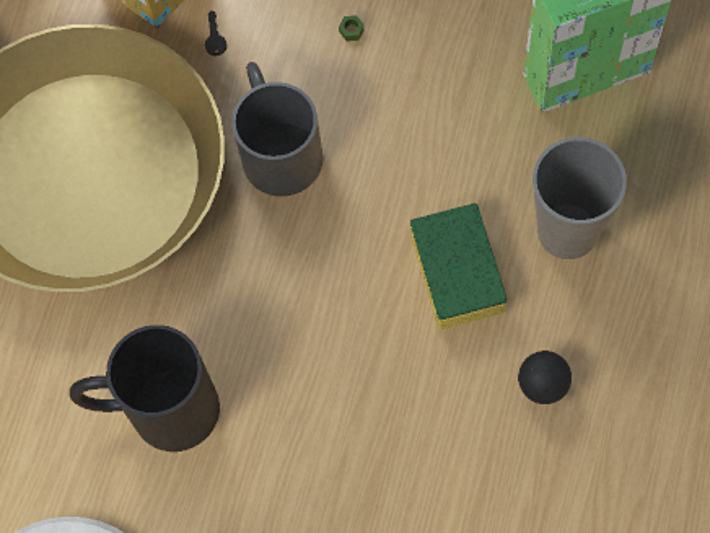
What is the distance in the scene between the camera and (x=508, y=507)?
1248 mm

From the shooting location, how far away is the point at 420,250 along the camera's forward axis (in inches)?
50.83

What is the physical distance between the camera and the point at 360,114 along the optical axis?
53.94 inches

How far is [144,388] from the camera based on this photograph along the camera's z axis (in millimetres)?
1290

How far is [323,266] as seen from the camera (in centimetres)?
132.4

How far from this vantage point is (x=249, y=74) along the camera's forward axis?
1.316 m

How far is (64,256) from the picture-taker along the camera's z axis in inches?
52.43

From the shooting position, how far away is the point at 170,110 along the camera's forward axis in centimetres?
137.4
